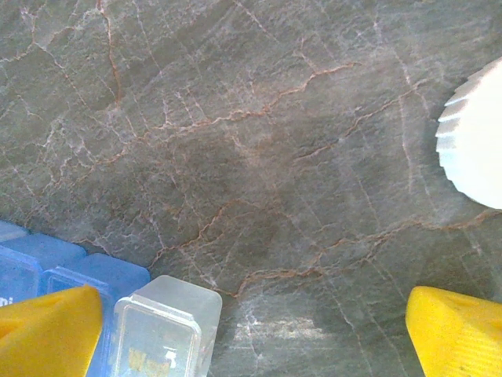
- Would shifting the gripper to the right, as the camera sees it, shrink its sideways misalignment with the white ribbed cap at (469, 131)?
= yes
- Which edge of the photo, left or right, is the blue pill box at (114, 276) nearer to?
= left
